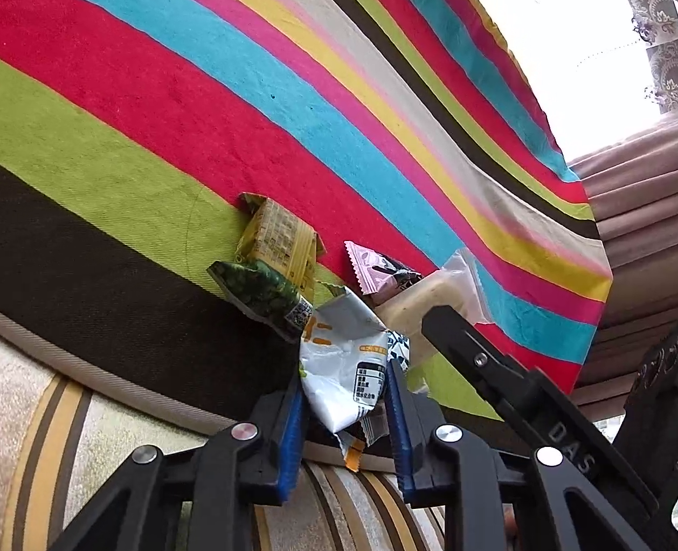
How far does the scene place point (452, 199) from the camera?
1.171ft

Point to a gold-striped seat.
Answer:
(53,442)

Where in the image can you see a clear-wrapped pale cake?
[429, 302]

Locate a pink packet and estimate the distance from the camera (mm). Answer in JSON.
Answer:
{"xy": [375, 269], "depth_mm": 182}

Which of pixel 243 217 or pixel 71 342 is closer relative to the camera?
pixel 71 342

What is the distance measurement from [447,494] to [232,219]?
135 mm

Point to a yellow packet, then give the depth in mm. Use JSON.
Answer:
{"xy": [277, 240], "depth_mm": 130}

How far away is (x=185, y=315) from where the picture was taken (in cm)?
11.7

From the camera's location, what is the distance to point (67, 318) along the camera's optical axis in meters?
0.083

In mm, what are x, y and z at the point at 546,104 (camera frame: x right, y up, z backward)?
(421, 357, -520)

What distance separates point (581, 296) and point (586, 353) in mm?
92

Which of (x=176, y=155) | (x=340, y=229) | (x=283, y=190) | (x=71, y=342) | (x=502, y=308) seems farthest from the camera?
(x=502, y=308)

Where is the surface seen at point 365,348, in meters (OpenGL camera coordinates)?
(0.009, -0.024, -0.107)

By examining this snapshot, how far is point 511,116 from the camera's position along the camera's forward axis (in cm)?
50.3

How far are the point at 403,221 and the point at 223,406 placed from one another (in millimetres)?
193

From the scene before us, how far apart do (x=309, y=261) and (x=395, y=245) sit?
110mm

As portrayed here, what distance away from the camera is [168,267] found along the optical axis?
0.118 meters

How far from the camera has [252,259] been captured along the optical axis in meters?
0.120

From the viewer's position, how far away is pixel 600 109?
0.480 metres

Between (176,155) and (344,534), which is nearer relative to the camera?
(344,534)

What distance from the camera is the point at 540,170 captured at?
536 mm

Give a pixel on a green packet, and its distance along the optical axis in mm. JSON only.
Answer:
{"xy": [263, 296], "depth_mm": 125}
